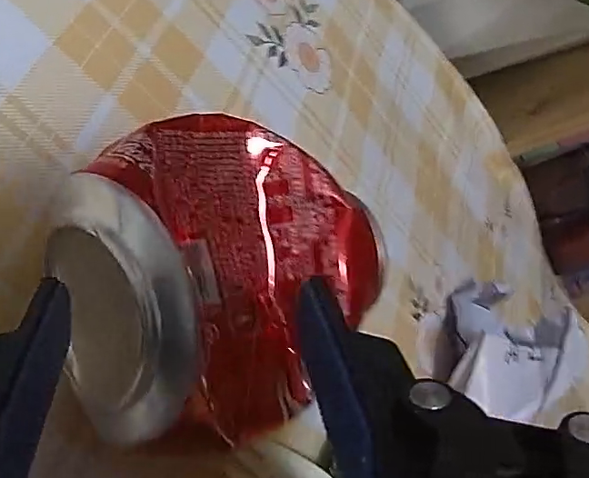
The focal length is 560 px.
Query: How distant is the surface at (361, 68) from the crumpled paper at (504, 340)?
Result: approx. 6.9 inches
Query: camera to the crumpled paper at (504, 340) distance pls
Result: approx. 11.5 inches
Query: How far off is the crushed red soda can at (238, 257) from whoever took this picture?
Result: approx. 6.2 inches
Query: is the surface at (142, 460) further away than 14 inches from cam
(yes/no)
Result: no
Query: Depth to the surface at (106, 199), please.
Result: approx. 4.6 inches
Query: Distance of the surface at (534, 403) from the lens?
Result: approx. 11.4 inches
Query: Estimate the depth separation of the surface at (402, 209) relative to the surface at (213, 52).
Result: approx. 3.9 inches
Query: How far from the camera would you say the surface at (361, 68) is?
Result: approx. 12.5 inches
